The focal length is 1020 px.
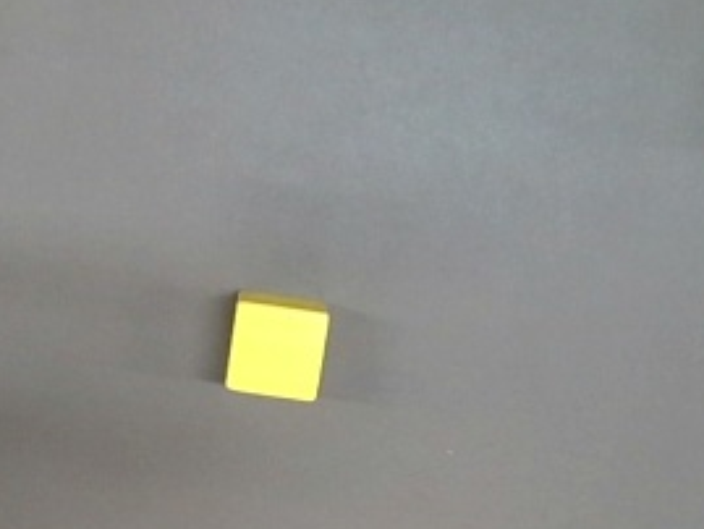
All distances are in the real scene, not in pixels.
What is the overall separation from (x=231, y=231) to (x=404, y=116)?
114 mm

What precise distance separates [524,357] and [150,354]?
0.216 metres

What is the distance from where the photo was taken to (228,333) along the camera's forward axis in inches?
22.87

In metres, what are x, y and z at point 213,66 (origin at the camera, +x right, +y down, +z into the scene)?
(-0.077, -0.107, 0.565)

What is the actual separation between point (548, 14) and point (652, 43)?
0.059 meters

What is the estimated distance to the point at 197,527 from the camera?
1.941 feet

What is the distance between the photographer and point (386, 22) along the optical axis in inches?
22.40

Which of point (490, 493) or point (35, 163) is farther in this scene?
point (490, 493)

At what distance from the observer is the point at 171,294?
0.576m

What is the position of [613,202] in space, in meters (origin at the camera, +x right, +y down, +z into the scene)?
(0.144, -0.032, 0.589)

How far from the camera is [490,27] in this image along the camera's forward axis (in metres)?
0.573

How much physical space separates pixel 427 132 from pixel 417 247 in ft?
0.207

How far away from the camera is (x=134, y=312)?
57.6 cm

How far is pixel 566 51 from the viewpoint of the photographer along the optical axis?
1.896 ft

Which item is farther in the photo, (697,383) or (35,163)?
(697,383)

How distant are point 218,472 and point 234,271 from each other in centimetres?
12.0

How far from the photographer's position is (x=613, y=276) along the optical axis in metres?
0.594

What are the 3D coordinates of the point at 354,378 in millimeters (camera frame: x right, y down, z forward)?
(1, 67, 589)

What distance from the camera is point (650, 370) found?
602 millimetres

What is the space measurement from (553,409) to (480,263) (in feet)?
0.319
